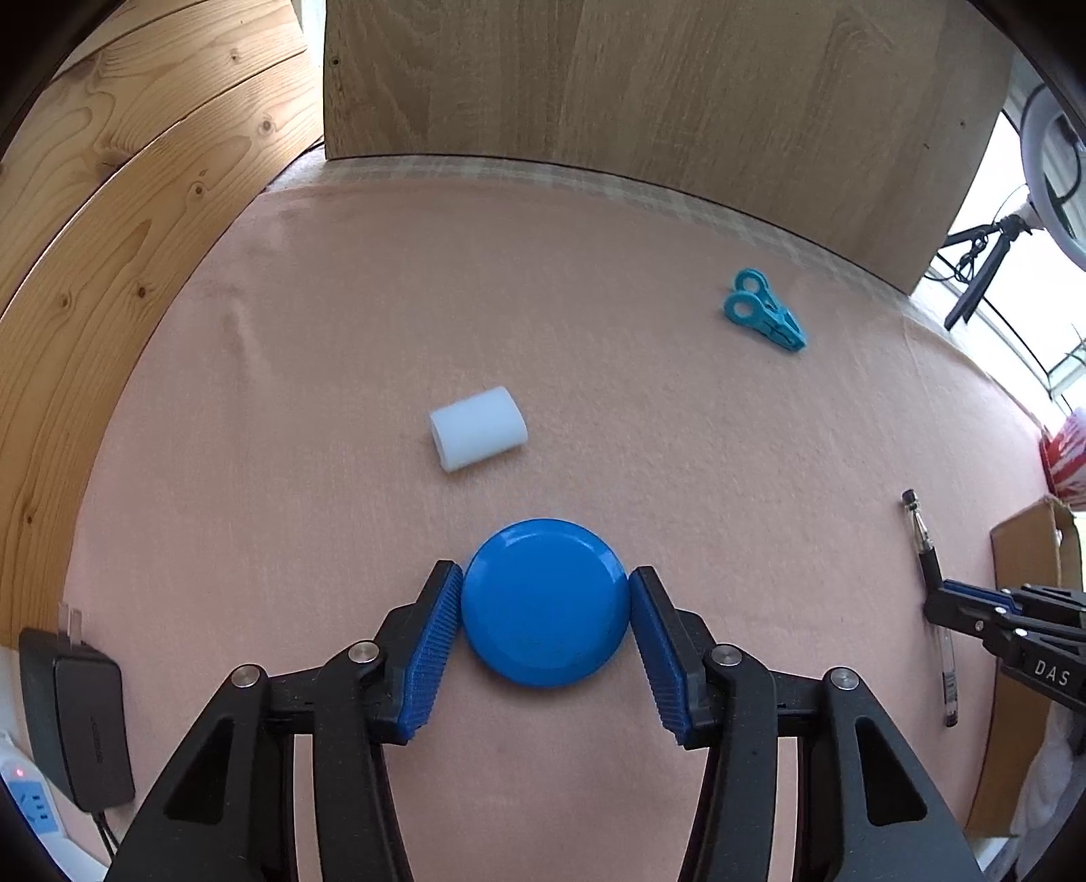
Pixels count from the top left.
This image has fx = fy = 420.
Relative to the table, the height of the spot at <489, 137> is 1.5 centimetres.
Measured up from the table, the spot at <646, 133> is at 3.8 centimetres.
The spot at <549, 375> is 0.0 centimetres above the table.
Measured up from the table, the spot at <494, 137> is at 1.5 centimetres.
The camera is 13.1 centimetres above the table.
